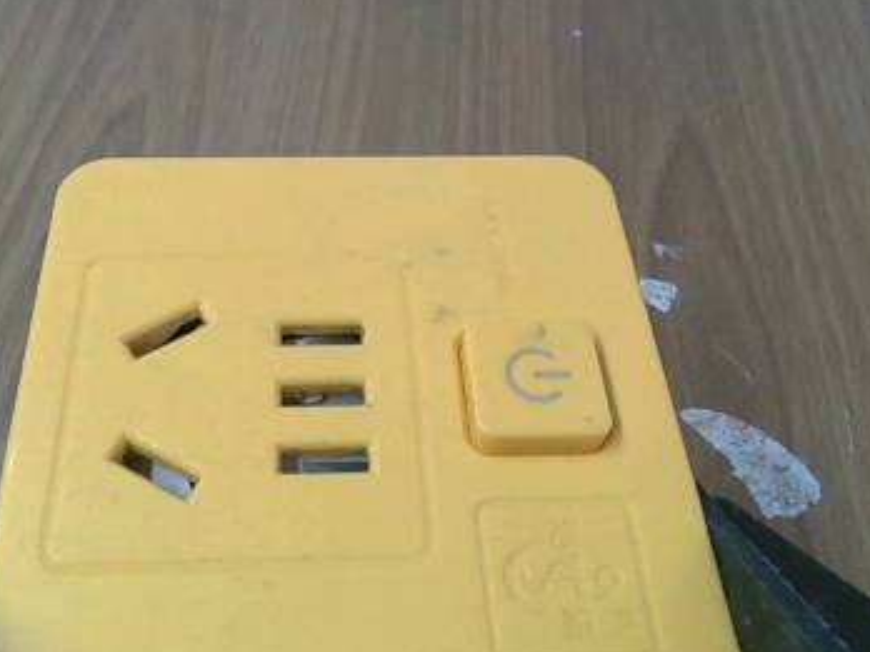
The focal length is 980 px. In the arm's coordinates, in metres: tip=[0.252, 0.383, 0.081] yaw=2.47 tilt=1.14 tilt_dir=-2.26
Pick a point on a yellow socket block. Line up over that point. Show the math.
Yellow socket block: at (351, 535)
Where the gripper would land: (351, 564)
Gap right in the picture ≈ -0.001 m
Gap up in the picture ≈ -0.006 m (measured in the arm's xy plane; from this camera angle, the point appears above the landing spot)
Picture right, in the arm's axes = (cos(yaw), sin(yaw)) = (cos(2.47), sin(2.47)) = (-0.783, 0.622)
Picture up, in the arm's axes = (-sin(yaw), cos(yaw)) = (-0.622, -0.783)
Move = gap right · picture right + gap up · picture up = -0.001 · (-0.783, 0.622) + (-0.006) · (-0.622, -0.783) = (0.005, 0.004) m
Target = tip + move = (0.252, 0.383) + (0.005, 0.004) = (0.257, 0.387) m
Length of the move = √(0.005² + 0.004²) = 0.006 m
Lined up already (within 0.02 m)? 0.006 < 0.02, so yes
